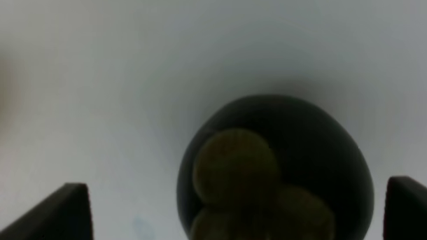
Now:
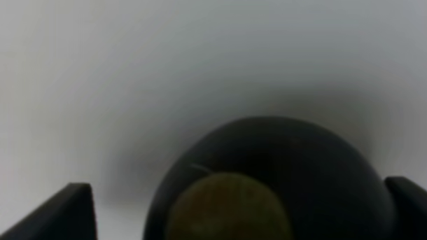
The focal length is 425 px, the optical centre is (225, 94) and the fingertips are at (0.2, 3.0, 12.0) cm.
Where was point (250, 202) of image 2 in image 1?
[245, 144]
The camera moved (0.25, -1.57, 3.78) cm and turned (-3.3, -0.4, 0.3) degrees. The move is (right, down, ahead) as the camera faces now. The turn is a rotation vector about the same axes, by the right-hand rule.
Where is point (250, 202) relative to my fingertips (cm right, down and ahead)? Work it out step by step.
Same point in image 1: (245, 144)
Lens distortion: small
Corrected for the turn = (245, 144) rotated by (3.3, 0.4, -0.3) degrees = (248, 119)
Parallax in y = 119 - 202 = -83 px
Pixels from centre = 119 - 94 = 25 px
Depth = (focal length · move down - pixels from centre · move ahead) / parallax = (425 · (-1.57) - 25 · 3.78) / (-83) = (-667.25 - 94.5) / (-83) = -761.75 / (-83) = 9.2 cm
Right of the camera = (x - centre x) · depth / focal length = (250 - 225) · 9.2 / 425 = 0.5 cm
Down from the camera = (y - centre y) · depth / focal length = (202 - 94) · 9.2 / 425 = 2.3 cm
From the fingertips = (right, down, depth) - fingertips = (0.5, 2.3, 9.2) - (0.2, 3.0, 12.0) = (0.3, -0.7, -2.8) cm
If I closed now, would that point be between the fingertips? maybe
